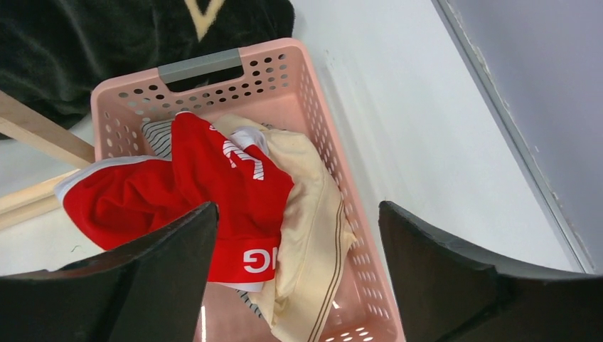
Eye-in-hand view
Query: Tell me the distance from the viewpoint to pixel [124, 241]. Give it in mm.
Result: 239 millimetres.
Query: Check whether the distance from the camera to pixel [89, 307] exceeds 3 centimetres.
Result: Yes.
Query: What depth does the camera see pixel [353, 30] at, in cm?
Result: 41.3 centimetres.
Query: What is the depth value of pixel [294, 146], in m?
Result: 0.275 metres.
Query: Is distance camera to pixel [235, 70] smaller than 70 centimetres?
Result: Yes.
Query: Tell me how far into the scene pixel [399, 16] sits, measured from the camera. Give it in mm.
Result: 421 millimetres.
